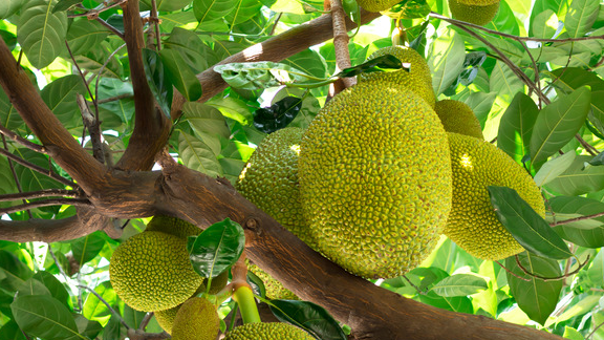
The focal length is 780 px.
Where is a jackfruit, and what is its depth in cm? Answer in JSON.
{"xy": [376, 181], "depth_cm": 131.3}
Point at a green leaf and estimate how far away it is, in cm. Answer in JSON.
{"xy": [315, 325], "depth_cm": 137.3}
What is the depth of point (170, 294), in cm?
151.5
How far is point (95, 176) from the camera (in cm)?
156.2
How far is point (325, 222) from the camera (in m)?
1.356
